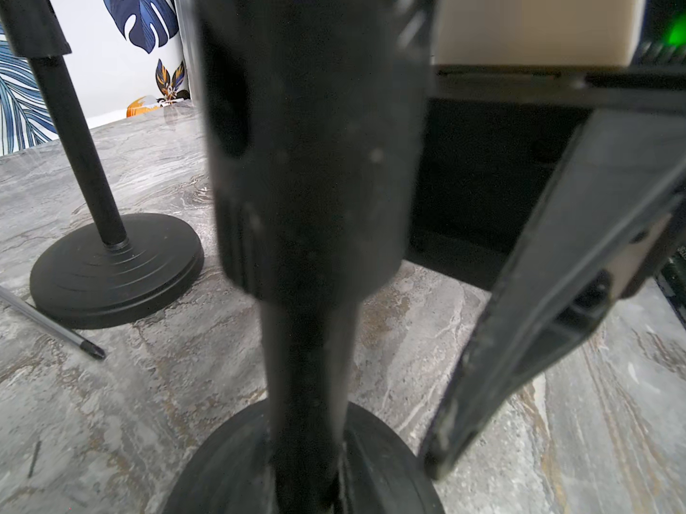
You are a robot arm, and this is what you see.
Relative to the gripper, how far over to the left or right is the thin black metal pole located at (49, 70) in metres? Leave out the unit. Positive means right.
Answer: -0.132
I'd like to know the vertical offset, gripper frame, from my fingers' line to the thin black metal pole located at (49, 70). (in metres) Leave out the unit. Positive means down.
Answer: -0.098
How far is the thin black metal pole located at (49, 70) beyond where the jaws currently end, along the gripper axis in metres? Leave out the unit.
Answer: 0.125
